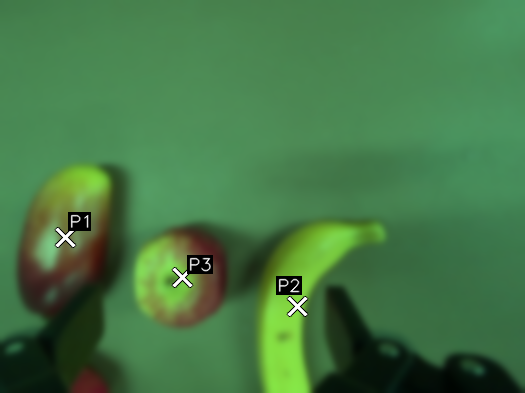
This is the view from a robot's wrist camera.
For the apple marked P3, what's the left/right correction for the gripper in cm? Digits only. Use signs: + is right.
-2.8

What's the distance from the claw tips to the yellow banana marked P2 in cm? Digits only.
13.3

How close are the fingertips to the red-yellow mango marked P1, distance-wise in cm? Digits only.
16.2

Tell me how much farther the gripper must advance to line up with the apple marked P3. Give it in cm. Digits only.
9.3

